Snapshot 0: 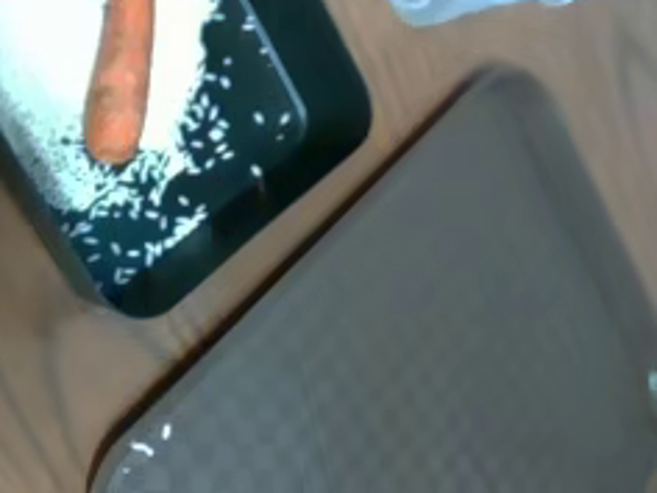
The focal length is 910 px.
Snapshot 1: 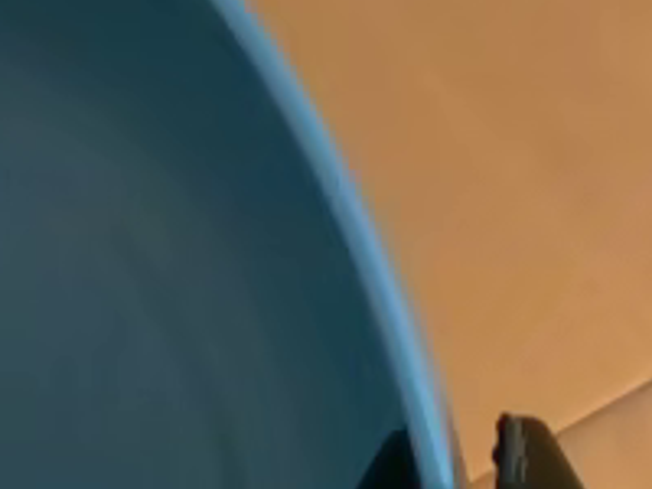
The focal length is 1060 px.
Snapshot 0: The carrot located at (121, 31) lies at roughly 398 mm from the camera.
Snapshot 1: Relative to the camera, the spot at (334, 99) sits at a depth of 393 mm.
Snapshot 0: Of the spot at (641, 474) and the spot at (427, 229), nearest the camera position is the spot at (427, 229).
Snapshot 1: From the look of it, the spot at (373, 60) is 380 mm from the camera.
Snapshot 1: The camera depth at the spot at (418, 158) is 388 mm.
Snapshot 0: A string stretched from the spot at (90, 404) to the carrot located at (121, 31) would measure 170 mm.
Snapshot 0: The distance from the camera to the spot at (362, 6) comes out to 535 mm.
